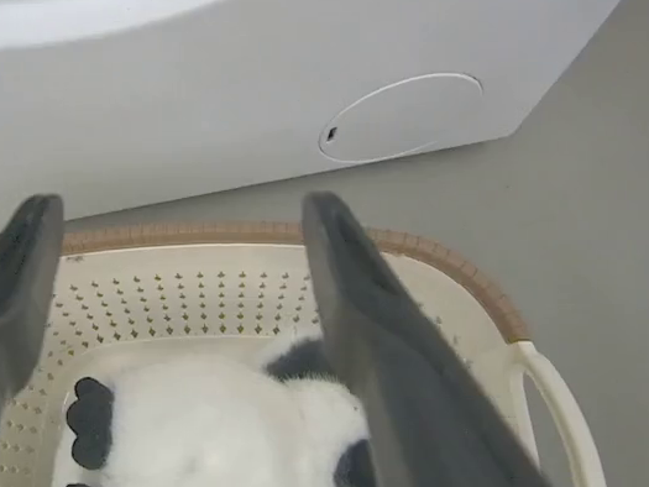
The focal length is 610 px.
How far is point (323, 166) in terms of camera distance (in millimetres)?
470

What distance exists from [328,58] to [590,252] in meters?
0.29

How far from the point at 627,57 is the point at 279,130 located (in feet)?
1.25

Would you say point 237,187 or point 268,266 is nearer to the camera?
point 268,266

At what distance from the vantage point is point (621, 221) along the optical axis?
537mm

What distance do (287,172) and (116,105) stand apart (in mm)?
169

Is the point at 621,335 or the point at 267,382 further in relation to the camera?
the point at 621,335

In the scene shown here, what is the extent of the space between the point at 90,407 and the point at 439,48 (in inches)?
11.13

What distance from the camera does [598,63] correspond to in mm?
598

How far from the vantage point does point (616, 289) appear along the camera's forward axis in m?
0.51

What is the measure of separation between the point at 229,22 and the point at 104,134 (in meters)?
0.11

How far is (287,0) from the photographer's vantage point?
287 mm

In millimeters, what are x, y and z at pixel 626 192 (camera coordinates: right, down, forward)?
(240, -44, 549)

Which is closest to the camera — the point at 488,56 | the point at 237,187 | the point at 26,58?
the point at 26,58

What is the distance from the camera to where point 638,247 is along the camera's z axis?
1.737 ft

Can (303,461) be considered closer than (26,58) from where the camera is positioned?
No

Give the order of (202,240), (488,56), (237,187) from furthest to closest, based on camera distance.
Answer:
1. (237,187)
2. (488,56)
3. (202,240)

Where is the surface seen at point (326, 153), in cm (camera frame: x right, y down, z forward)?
(-0.1, -6.6, 45.5)

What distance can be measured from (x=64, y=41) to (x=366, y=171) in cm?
30.1

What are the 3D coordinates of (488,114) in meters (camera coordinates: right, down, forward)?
(0.116, -0.095, 0.469)

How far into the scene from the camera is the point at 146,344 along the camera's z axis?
1.386 feet

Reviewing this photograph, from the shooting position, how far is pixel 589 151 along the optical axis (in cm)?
56.0

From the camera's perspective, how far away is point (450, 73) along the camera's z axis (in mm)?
398
